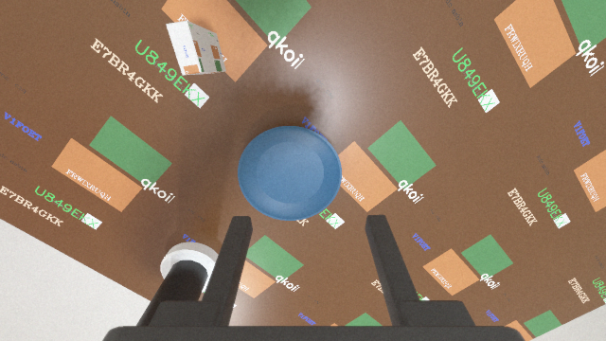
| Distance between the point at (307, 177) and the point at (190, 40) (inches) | 8 |
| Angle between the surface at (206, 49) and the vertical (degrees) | 0 |
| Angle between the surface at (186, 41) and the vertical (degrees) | 89 |
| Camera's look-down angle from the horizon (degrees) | 67 |
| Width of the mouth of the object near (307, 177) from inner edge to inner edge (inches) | 5 |
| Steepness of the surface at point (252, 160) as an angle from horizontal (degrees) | 24 |
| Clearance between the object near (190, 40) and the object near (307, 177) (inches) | 3 |
